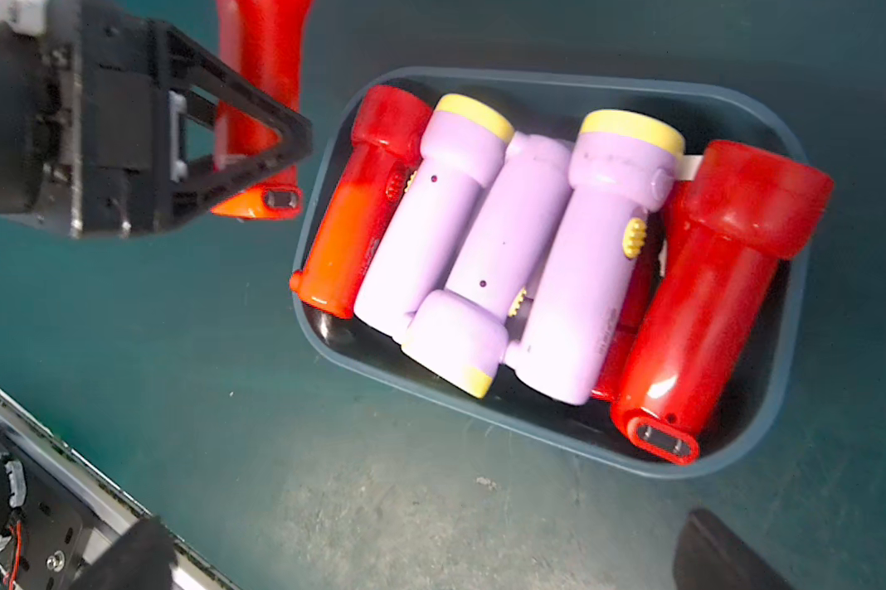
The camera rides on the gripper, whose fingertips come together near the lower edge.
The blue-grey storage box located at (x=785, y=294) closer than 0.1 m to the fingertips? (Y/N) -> N
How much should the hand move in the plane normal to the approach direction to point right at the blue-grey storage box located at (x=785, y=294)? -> 0.154 m right, 0.032 m down
